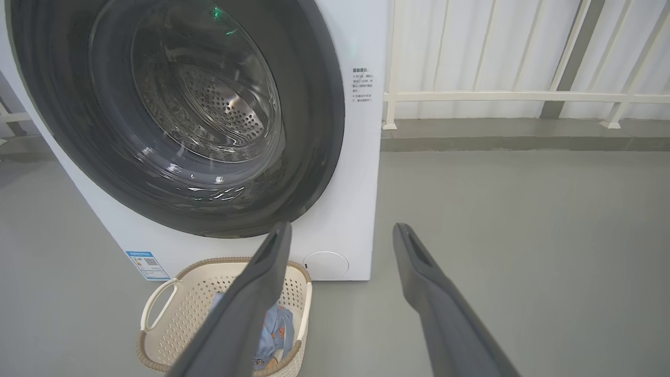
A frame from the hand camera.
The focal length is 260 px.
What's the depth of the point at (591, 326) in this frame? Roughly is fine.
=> 54 centimetres
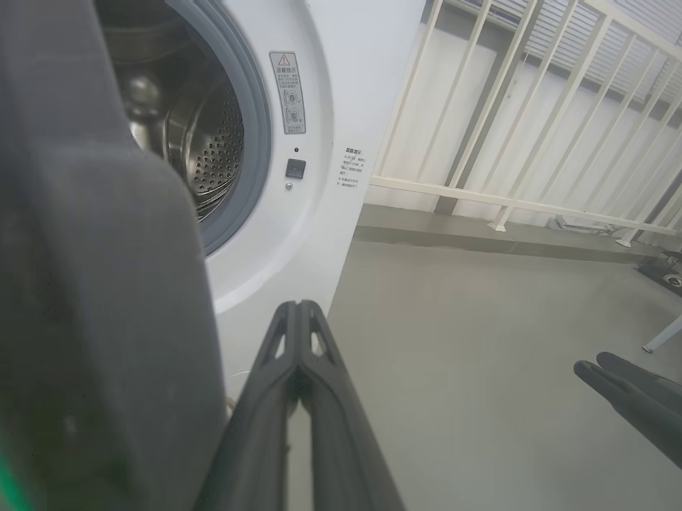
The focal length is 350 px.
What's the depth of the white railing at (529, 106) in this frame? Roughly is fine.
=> 156 centimetres
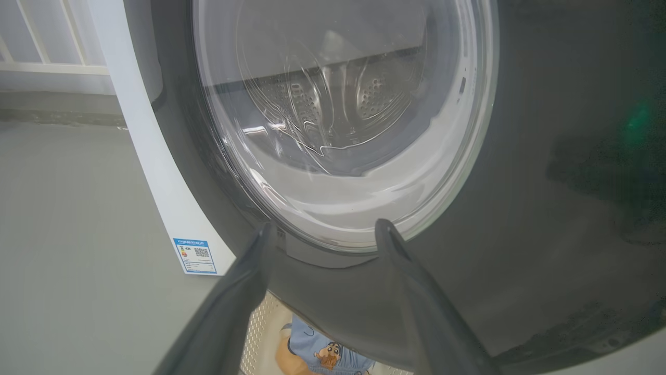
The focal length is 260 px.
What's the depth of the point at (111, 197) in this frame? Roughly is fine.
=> 78 centimetres
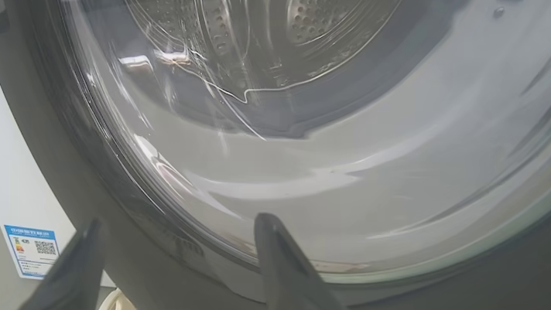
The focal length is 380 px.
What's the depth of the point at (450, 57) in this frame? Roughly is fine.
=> 39 centimetres
